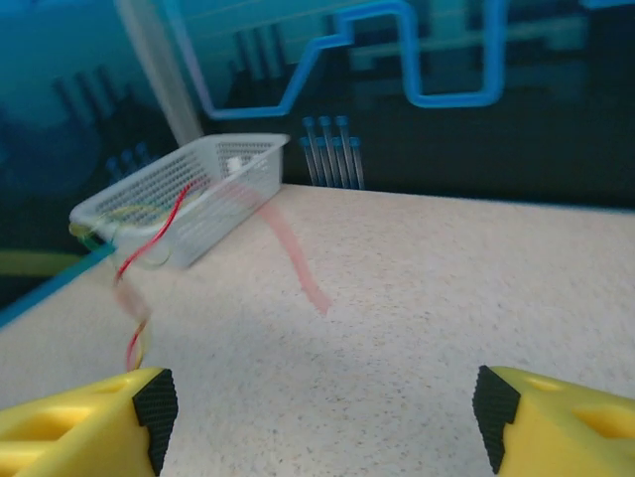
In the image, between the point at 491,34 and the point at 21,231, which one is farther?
the point at 21,231

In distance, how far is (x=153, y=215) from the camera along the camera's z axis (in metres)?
0.78

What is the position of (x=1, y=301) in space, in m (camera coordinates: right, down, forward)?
(-0.553, 0.103, 0.670)

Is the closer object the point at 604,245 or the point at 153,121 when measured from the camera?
the point at 604,245

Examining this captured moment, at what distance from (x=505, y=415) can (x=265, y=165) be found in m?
0.66

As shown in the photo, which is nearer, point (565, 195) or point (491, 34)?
point (491, 34)

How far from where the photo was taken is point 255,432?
366mm

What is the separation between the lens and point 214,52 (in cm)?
75.5

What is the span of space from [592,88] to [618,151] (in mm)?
89

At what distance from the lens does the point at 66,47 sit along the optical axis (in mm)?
696

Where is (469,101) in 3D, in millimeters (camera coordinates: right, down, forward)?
(217, -202, 554)

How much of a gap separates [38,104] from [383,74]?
59.7 cm

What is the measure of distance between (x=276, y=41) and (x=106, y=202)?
1.373 feet

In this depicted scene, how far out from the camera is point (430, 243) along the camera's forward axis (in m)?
0.54

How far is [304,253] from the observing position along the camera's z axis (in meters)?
0.59

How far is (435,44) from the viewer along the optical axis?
53.6 centimetres

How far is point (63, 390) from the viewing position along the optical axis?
468 mm
